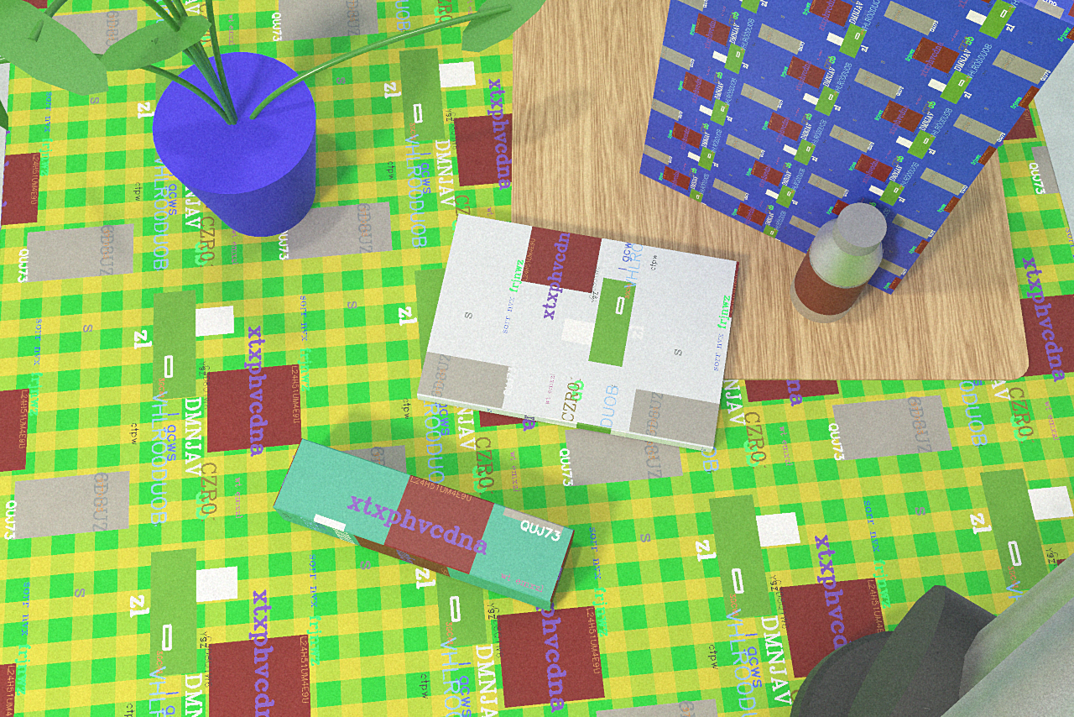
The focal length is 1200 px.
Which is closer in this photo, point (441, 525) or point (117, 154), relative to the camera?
point (441, 525)

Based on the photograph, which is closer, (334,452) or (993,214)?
(334,452)

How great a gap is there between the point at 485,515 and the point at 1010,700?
1.610ft

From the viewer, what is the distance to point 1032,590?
512mm

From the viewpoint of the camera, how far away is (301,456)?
755 millimetres

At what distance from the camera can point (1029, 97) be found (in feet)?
1.97

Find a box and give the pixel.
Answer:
(424, 524)

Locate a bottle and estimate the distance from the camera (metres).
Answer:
(839, 264), 0.750 metres

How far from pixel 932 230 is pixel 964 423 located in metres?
0.14

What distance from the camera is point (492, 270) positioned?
2.714 feet

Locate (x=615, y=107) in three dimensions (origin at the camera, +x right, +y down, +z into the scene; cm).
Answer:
(5.8, -18.4, 88.4)

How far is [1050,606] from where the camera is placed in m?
0.48

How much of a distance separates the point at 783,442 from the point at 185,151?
17.01 inches

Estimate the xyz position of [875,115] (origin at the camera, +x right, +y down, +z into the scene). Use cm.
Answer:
(19.0, -13.6, 67.3)

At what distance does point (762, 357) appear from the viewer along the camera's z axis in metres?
0.82

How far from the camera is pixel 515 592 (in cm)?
73.5

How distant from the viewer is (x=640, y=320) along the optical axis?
2.676ft

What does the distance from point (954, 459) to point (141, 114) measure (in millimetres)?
624

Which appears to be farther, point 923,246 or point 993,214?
point 993,214
